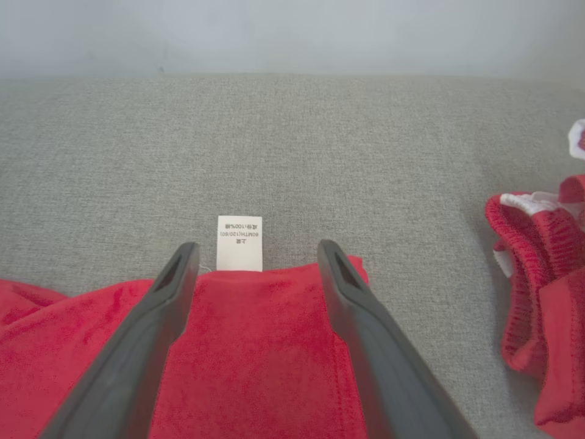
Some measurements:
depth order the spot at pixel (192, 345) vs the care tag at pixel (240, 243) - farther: the care tag at pixel (240, 243)
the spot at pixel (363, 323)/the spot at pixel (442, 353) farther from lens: the spot at pixel (442, 353)
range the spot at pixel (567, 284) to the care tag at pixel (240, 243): 16.1 centimeters
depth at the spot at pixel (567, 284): 14.0 centimeters
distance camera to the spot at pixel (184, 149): 21.1 centimeters
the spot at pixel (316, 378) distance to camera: 13.8 centimeters
